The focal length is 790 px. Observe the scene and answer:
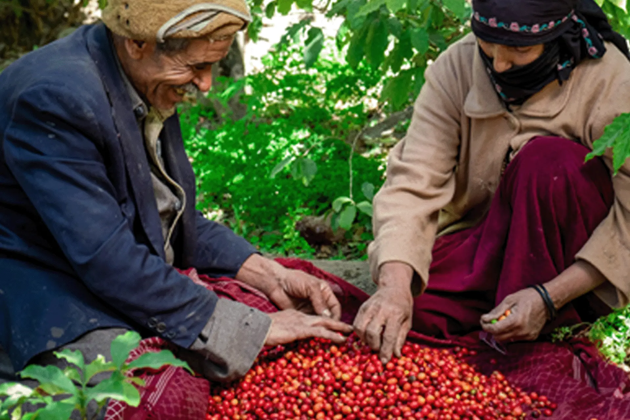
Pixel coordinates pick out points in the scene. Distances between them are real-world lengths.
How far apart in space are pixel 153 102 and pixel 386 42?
1327mm

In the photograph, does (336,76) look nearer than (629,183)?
No

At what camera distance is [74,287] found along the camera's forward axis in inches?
103

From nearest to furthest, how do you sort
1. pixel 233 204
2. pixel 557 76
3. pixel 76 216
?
pixel 76 216 → pixel 557 76 → pixel 233 204

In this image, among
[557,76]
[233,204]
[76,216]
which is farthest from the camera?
[233,204]

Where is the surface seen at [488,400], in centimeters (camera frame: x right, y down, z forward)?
(59, 65, 271)

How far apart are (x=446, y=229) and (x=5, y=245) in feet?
5.88

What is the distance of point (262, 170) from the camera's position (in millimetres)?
5027

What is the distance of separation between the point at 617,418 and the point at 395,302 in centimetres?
83

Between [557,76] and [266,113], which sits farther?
[266,113]

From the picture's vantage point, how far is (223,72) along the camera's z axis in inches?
265

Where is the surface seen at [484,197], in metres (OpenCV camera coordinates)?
(0.70, -0.05, 3.28)

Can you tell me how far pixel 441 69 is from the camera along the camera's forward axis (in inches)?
128

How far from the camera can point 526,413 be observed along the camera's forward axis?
8.82ft

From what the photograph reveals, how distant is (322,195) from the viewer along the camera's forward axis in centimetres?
499

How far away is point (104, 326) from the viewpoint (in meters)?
2.58

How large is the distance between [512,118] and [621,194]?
1.65ft

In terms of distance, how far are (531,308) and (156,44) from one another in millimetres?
1593

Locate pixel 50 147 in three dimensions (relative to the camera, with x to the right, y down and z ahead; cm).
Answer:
(-81, -19, 244)

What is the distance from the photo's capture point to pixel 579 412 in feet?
8.67

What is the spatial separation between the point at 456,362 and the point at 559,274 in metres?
0.51

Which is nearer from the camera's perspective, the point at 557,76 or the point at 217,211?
the point at 557,76

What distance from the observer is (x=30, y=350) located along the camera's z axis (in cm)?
249
